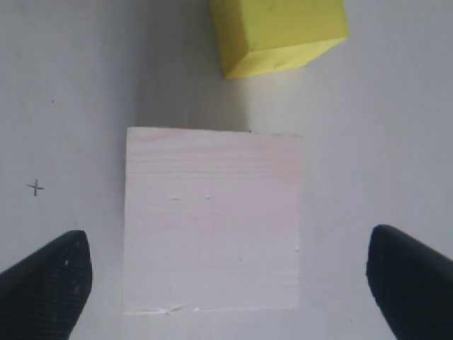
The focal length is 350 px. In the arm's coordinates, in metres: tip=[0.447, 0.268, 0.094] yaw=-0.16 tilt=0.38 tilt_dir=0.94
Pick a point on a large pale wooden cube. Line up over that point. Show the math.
Large pale wooden cube: pixel (213, 216)
Where the gripper would land: (210, 226)
Gap right in the image ≈ 0.001 m
Gap up in the image ≈ 0.005 m
Image right, in the arm's axes = (cos(yaw), sin(yaw)) = (cos(-0.16), sin(-0.16)) = (0.987, -0.159)
Image up, in the arm's axes = (-sin(yaw), cos(yaw)) = (0.159, 0.987)
Move = gap right · image right + gap up · image up = 0.001 · (0.987, -0.159) + 0.005 · (0.159, 0.987) = (0.002, 0.005) m
Goal = tip + move = (0.447, 0.268) + (0.002, 0.005) = (0.449, 0.273) m
Length of the move = √(0.002² + 0.005²) = 0.005 m
Lined up to begin with (within 0.02 m)? 0.005 < 0.02, so yes
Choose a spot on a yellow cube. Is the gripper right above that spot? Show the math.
Yellow cube: pixel (265, 35)
Where the gripper would land: (210, 226)
Gap right in the image ≈ 0.030 m
Gap up in the image ≈ 0.097 m
Image right, in the arm's axes = (cos(yaw), sin(yaw)) = (cos(-0.16), sin(-0.16)) = (0.987, -0.159)
Image up, in the arm's axes = (-sin(yaw), cos(yaw)) = (0.159, 0.987)
Move = gap right · image right + gap up · image up = 0.030 · (0.987, -0.159) + 0.097 · (0.159, 0.987) = (0.045, 0.091) m
Goal = tip + move = (0.447, 0.268) + (0.045, 0.091) = (0.492, 0.359) m
Length of the move = √(0.045² + 0.091²) = 0.102 m
Lined up (within 0.02 m)? 0.102 ≥ 0.02, so no
